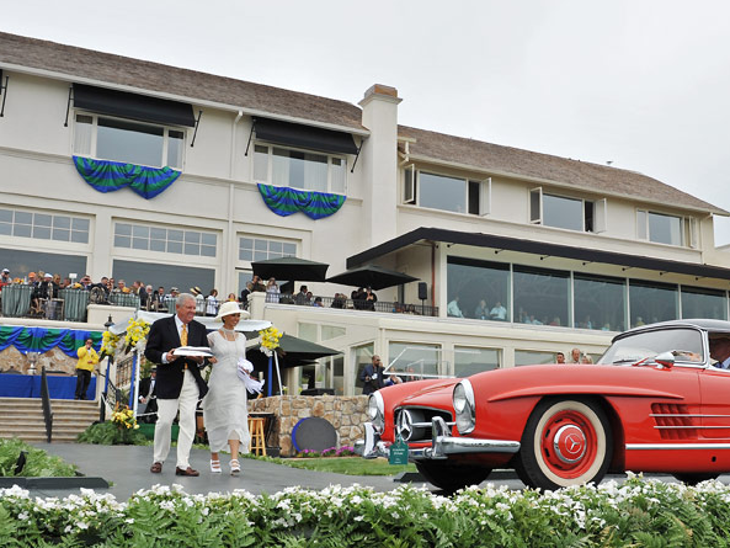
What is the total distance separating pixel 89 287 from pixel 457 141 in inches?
793

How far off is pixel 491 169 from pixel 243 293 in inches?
502

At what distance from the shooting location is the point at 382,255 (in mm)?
31213

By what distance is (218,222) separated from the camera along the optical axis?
1295 inches

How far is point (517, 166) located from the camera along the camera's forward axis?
39088mm

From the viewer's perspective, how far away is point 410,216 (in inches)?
1410

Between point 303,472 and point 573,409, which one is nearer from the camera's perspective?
point 573,409

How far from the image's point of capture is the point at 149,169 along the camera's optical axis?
31.8m

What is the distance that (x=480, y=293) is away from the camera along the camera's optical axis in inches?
1137

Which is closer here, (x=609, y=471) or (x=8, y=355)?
(x=609, y=471)

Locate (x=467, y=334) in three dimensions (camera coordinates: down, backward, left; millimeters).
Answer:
(1884, -25929, -3200)

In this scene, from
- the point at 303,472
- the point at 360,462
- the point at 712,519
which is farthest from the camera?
the point at 360,462

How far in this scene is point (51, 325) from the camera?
85.4 ft

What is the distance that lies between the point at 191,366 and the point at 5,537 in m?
5.53

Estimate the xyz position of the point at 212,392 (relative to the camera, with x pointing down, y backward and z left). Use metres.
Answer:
(1.32, -9.55, 1.67)

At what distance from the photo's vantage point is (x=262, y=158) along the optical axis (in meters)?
34.4

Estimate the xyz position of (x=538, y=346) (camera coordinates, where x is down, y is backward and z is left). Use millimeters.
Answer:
(2427, -27505, -5810)

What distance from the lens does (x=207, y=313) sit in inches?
1070

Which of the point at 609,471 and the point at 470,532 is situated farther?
the point at 609,471

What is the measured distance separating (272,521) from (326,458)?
11.2m

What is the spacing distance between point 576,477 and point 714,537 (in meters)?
1.99

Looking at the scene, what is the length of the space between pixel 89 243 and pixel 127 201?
6.63 ft

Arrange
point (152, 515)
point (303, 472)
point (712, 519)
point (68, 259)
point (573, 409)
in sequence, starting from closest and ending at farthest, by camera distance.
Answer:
point (152, 515) < point (712, 519) < point (573, 409) < point (303, 472) < point (68, 259)
